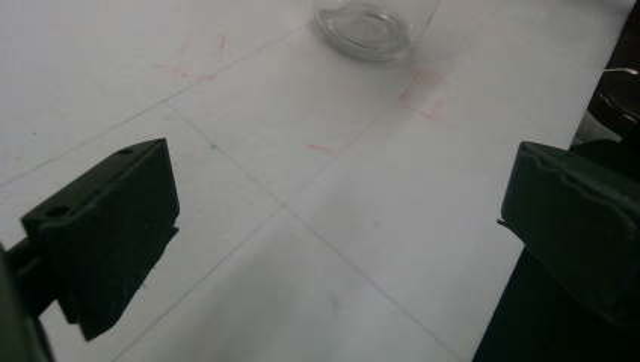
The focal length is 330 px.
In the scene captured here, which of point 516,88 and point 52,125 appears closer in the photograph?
point 52,125

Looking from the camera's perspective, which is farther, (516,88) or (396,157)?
(516,88)

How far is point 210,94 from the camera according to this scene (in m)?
0.192

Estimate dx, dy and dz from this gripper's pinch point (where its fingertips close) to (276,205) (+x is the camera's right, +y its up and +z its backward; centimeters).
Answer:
(-2.6, -1.7, -5.2)

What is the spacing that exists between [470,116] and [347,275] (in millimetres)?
146

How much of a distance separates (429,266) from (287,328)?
0.240 ft

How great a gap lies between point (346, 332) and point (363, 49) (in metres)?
0.193

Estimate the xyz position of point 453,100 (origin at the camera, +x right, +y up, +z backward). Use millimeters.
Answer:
(93, 57, -229)

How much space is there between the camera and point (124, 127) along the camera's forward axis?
16.9cm

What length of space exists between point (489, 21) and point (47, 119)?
344 mm

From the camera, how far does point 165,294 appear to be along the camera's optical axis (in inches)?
5.09

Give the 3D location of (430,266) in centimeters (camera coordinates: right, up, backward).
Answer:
(5.3, -4.1, -15.8)

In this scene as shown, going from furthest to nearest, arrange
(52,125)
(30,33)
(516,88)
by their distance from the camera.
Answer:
(516,88) → (30,33) → (52,125)

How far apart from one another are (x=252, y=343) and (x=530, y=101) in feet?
0.825

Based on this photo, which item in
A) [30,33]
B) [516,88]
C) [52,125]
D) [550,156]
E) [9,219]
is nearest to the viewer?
[550,156]

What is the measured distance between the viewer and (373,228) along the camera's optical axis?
16.3cm

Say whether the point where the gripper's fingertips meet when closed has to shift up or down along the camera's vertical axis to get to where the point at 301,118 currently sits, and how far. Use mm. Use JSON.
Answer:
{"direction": "up", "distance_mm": 33}

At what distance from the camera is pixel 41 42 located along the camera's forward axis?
0.622 feet

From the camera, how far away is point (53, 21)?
0.201 m

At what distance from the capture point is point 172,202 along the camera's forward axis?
0.084m

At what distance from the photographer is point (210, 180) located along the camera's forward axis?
0.528 feet

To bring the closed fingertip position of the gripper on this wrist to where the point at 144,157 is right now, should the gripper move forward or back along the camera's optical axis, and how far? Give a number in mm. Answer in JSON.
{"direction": "back", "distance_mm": 35}

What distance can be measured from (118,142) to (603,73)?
0.376 metres

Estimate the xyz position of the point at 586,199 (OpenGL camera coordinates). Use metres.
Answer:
(0.050, -0.003, -0.061)

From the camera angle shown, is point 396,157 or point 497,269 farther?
point 396,157

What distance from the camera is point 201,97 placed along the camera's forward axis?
0.622 feet

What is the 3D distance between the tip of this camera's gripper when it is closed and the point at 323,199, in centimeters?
6.1
